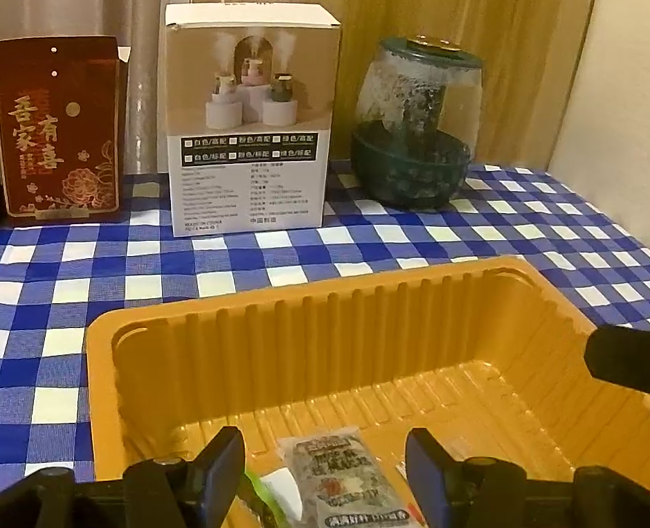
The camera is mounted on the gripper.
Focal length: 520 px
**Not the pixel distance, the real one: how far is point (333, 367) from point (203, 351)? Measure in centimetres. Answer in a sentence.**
Taking depth into account, point (333, 367) and point (203, 351) are 7.8 centimetres apart.

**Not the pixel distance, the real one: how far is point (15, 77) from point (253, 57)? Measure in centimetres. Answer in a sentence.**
Taking depth into account, point (15, 77) and point (253, 57) are 19.2 centimetres apart.

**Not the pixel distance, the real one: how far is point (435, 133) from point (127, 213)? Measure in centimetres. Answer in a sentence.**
Taking depth into account, point (435, 133) and point (127, 213) are 29.6 centimetres apart.

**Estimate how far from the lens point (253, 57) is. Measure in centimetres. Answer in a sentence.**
From the lens, point (253, 57) is about 36.6 centimetres away.

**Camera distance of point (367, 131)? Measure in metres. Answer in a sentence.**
The distance from the camera to point (367, 131) is 0.497 metres.

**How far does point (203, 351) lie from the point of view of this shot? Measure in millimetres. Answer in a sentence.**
Point (203, 351) sits 261 millimetres from the camera.

